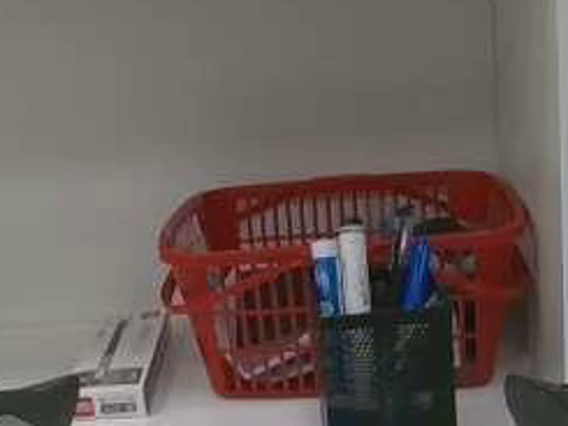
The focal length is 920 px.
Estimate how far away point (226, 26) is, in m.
0.734
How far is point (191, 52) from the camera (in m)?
0.742
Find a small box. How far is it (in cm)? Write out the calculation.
Position in the image: (121, 369)
Edge pixels: (82, 362), (161, 366)
Size in pixels = √((161 - 82)² + (366 - 362)²) = 79 px
Physical size ≈ 5.8 cm
Depth = focal length × physical size / size in pixels = 920 × 5.8 / 79 = 67.5 cm
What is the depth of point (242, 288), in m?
0.591
